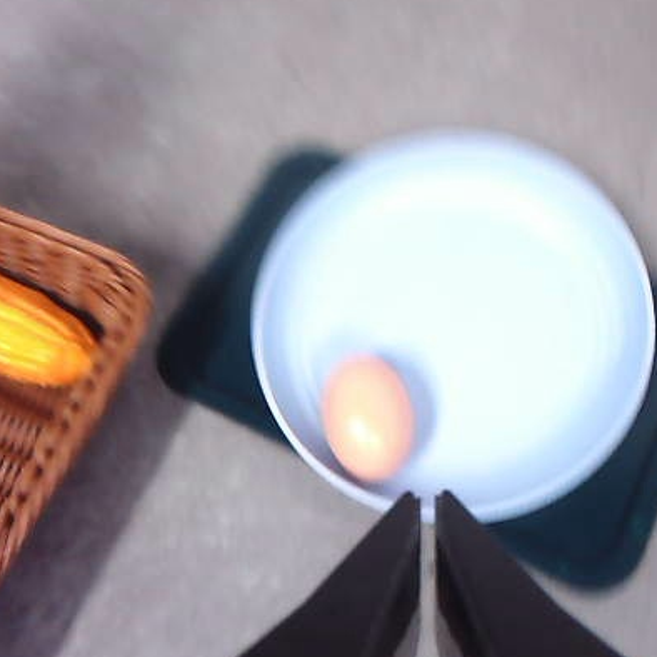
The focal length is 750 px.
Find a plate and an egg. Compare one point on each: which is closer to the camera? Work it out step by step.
Plate: at (456, 255), depth ≈ 40.9 cm
Egg: at (367, 411), depth ≈ 34.5 cm
Depths: 34.5 < 40.9
Closer: egg
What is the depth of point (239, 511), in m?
0.37
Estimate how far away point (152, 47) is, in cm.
48.7
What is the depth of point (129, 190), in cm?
44.7
